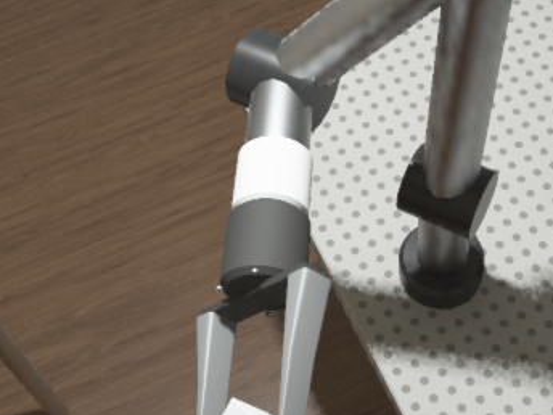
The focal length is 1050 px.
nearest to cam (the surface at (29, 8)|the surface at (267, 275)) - The surface at (267, 275).
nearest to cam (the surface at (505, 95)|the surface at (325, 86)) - The surface at (325, 86).
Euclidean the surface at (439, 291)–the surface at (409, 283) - 29 mm.
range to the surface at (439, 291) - 940 mm.
